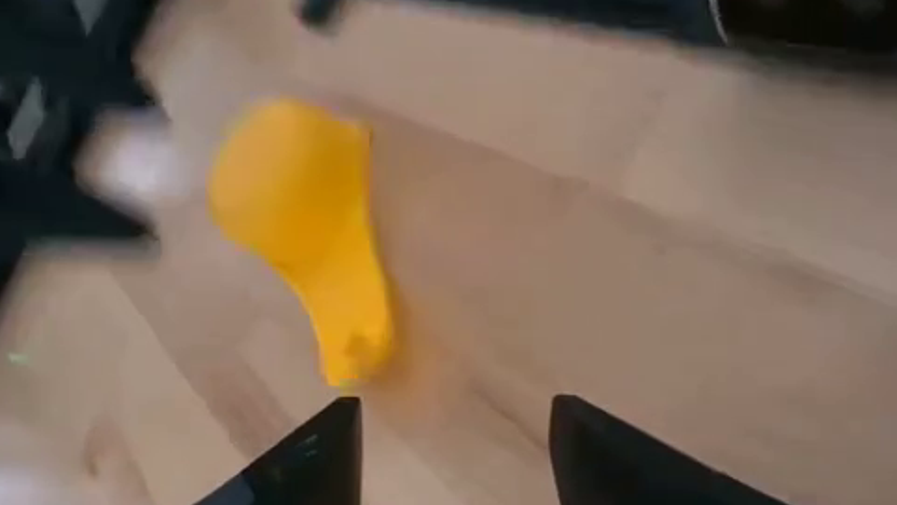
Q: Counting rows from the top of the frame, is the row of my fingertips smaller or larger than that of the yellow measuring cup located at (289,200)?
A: The row number is larger for the fingertips.
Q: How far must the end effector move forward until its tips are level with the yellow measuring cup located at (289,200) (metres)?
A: Approx. 0.121 m.
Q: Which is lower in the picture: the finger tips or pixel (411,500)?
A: In the picture, pixel (411,500) appears lower than the finger tips.
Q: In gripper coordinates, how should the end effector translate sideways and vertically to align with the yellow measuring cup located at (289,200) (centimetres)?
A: Go 5.1 cm left and 2.5 cm up.
